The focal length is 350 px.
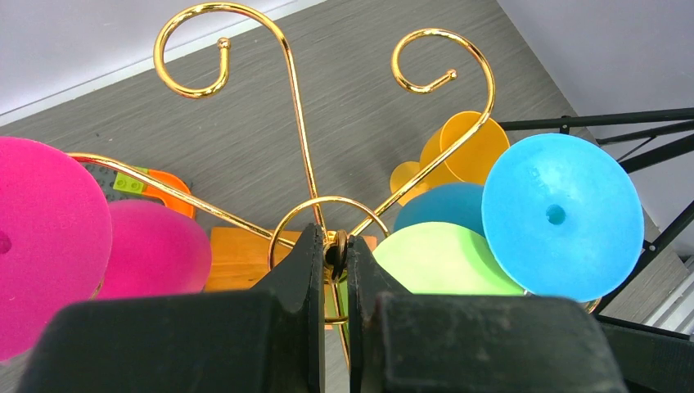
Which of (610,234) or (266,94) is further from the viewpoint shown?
(266,94)

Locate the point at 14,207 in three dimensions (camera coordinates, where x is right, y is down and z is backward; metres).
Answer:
(-0.113, 0.003, -0.119)

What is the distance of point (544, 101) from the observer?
2.033ft

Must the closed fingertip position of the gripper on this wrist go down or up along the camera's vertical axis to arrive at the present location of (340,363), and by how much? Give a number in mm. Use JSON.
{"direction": "down", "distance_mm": 195}

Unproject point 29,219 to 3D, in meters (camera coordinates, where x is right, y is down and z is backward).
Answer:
(-0.108, 0.008, -0.119)

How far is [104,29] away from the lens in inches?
16.73

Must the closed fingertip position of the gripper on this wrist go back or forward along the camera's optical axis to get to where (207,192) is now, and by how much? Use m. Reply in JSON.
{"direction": "forward", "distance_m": 0.315}

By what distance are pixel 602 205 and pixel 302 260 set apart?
13.9cm

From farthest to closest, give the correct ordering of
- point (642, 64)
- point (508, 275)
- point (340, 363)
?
point (642, 64) > point (340, 363) > point (508, 275)

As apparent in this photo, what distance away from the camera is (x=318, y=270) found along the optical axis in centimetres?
9.9

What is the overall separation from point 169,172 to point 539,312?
0.50m

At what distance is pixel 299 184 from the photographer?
493 mm

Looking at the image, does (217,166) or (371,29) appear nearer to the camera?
(217,166)

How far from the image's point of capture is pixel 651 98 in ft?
1.82

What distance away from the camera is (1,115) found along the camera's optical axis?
0.43 metres

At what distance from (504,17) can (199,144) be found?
579 mm

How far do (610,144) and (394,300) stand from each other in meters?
0.76

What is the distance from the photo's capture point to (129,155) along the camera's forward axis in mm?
455

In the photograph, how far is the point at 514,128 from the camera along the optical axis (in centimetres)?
49.3

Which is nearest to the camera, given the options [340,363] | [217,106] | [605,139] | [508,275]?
[508,275]

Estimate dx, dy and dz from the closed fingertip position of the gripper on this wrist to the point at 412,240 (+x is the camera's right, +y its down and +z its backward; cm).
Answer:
(3.2, 0.1, -0.7)

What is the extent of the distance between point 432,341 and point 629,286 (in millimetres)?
714

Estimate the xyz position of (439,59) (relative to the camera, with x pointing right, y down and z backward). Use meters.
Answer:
(0.156, -0.232, -0.592)

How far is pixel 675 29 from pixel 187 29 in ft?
2.25

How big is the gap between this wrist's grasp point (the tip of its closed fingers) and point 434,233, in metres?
0.04

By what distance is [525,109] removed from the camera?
60.6 centimetres
